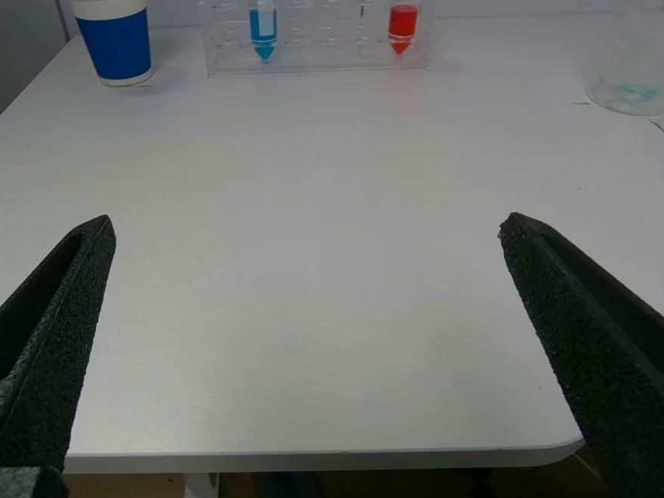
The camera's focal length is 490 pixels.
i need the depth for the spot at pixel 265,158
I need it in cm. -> 40
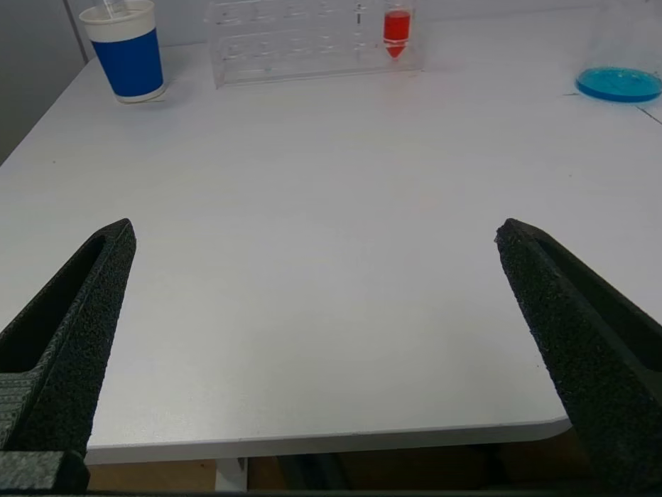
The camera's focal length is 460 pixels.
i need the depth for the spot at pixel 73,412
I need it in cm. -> 8
